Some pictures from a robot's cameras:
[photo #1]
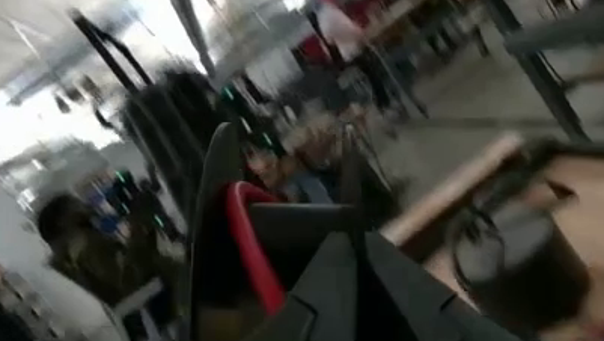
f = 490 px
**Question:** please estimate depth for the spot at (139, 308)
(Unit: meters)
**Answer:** 2.44

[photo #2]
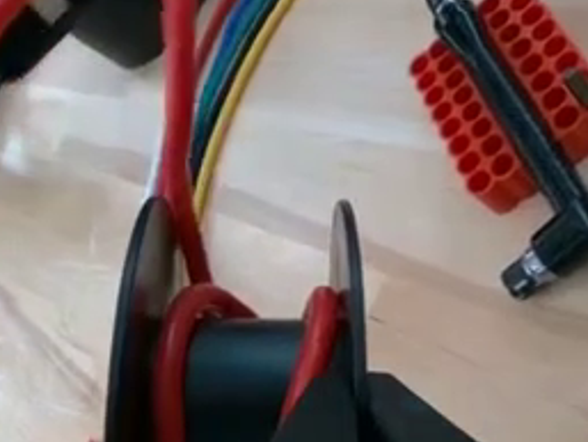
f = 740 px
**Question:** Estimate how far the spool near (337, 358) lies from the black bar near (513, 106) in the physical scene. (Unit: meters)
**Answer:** 0.13

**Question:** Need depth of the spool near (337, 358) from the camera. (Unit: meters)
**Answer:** 0.11

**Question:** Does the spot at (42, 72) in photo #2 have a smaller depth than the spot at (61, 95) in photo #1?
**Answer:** Yep

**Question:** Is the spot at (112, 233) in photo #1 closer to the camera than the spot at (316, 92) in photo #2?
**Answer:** Nope

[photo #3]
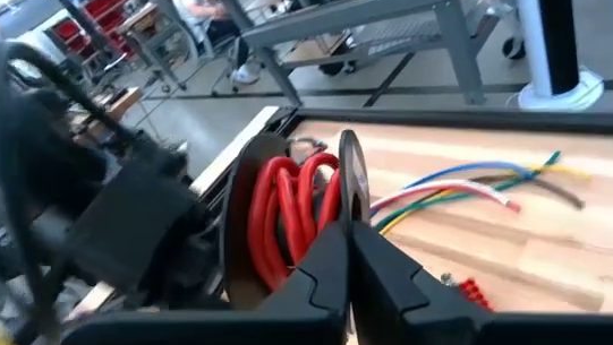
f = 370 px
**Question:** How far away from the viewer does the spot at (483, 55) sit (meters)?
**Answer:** 2.01

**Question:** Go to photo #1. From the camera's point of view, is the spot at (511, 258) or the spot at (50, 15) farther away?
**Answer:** spot at (50, 15)

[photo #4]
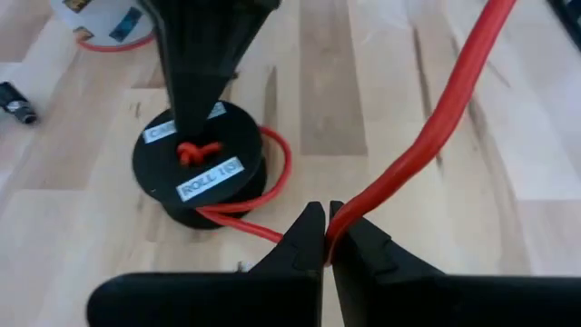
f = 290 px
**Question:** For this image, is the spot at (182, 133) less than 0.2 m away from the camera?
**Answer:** Yep

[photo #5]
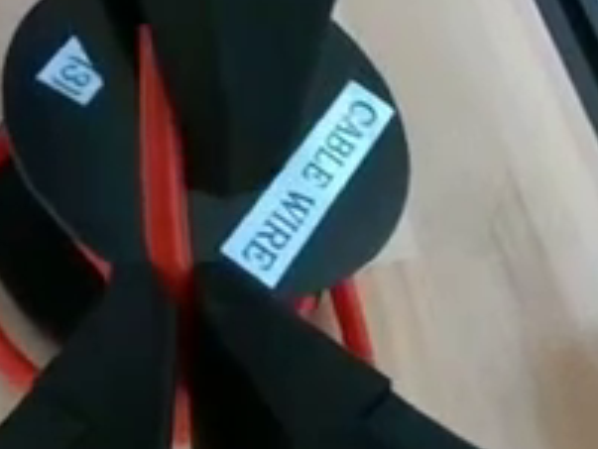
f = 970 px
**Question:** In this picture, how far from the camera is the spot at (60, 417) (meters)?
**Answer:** 0.07

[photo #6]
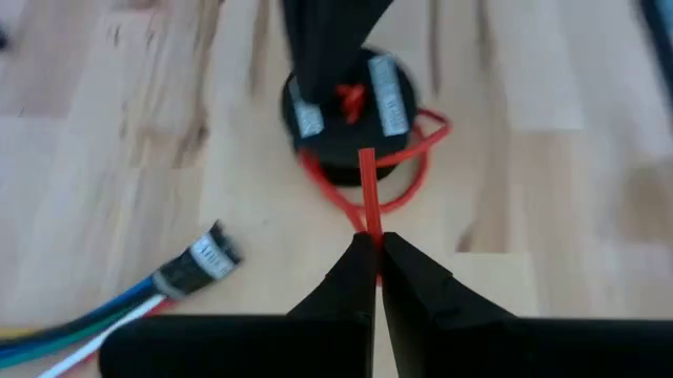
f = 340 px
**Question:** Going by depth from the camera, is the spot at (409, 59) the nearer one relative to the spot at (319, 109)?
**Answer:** Nope

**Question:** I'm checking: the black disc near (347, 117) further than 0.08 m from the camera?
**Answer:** Yep

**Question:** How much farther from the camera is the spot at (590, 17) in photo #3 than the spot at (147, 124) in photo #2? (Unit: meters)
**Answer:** 1.46

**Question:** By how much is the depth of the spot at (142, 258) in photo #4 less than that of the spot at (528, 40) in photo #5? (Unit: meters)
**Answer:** 0.08

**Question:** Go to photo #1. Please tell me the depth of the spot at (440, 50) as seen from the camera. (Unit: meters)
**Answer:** 5.44

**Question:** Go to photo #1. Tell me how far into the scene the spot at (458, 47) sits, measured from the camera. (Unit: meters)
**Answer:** 5.45

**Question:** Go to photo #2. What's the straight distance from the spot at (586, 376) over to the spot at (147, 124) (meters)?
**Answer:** 0.28

